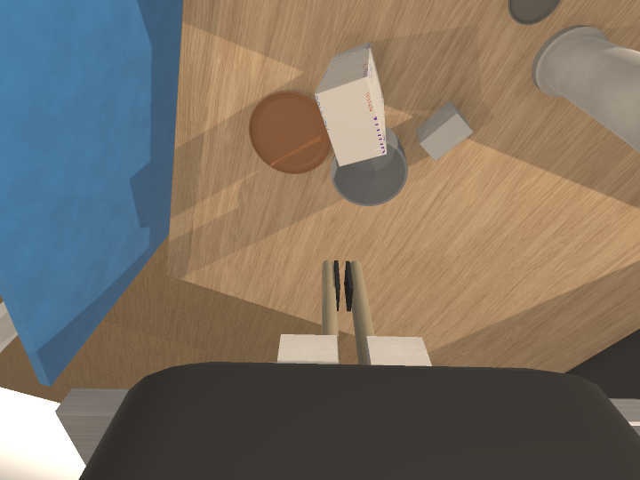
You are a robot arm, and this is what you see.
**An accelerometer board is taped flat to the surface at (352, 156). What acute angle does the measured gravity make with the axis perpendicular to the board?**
around 0 deg

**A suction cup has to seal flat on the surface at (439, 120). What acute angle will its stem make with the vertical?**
around 90 deg

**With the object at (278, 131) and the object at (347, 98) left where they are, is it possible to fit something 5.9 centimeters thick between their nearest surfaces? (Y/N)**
N

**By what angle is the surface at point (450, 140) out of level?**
around 0 deg

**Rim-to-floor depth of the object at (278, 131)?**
around 1.0 centimeters

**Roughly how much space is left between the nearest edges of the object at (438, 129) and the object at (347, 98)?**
around 7.6 centimeters

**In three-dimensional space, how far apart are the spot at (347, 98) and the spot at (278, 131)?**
around 27.3 centimeters

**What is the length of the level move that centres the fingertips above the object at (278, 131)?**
around 19.2 centimeters

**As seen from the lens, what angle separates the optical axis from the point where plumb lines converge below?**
around 40 deg

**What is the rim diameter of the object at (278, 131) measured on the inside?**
around 14.7 centimeters

